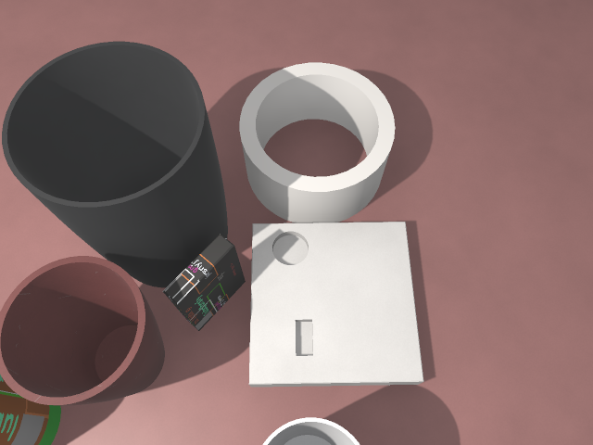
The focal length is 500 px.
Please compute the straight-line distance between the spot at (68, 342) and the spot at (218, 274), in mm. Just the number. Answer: 89
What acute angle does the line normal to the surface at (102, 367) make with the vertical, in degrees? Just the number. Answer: 0
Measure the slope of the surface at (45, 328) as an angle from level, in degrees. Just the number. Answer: 83
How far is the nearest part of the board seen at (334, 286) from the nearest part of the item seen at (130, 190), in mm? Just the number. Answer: 16
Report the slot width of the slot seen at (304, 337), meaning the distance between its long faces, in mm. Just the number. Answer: 10
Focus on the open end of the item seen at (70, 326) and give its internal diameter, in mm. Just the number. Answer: 59
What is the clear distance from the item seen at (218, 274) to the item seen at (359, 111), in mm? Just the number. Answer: 48
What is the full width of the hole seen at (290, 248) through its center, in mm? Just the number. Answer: 23
